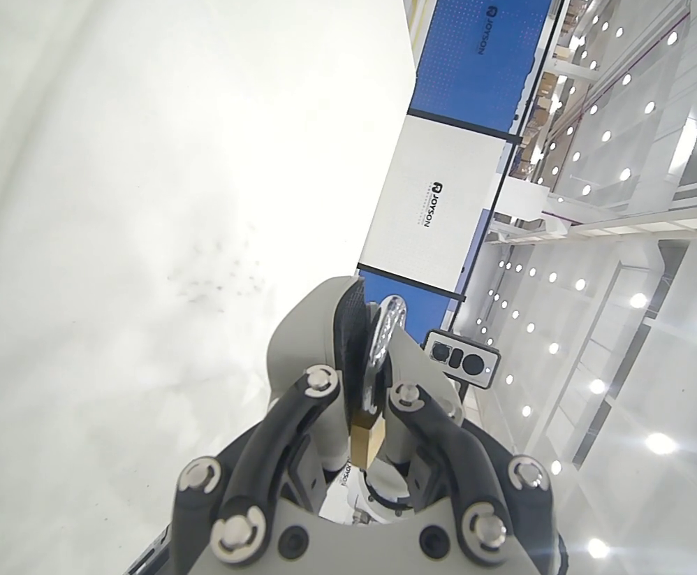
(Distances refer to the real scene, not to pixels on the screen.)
1. Distance of the spot at (218,235) relative to the spot at (149,55)?
approx. 0.11m
2. The spot at (392,186) is less than 5m from camera, true? Reply YES or NO.
YES
3. The spot at (445,99) and the spot at (321,191): which one is nearer to the camera?
the spot at (321,191)
4. how far away is the spot at (392,186) from the spot at (445,99)
approx. 0.76m
